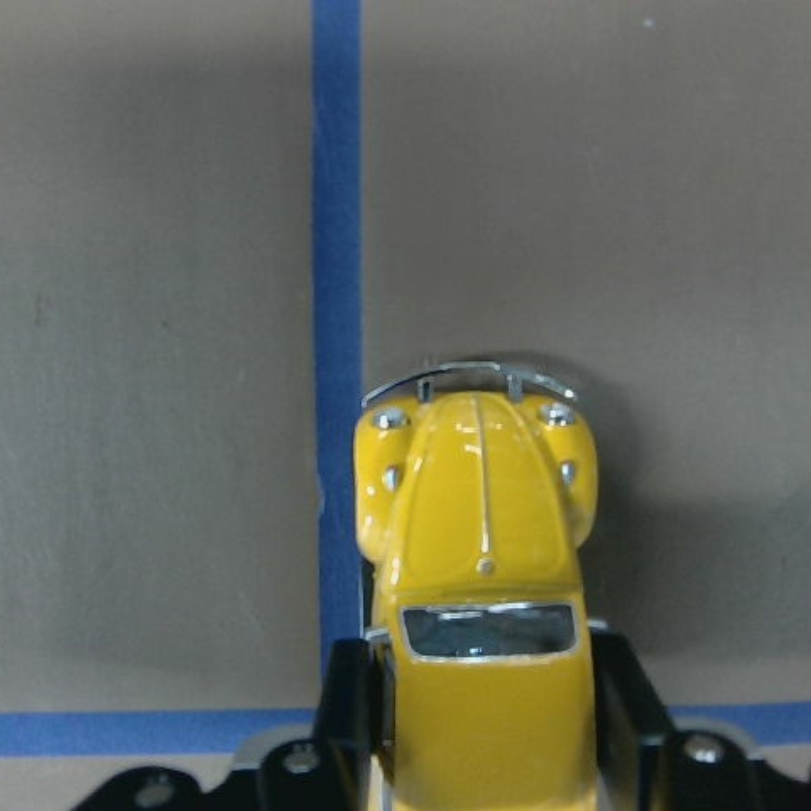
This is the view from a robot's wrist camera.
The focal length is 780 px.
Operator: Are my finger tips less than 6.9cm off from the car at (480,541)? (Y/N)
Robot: Y
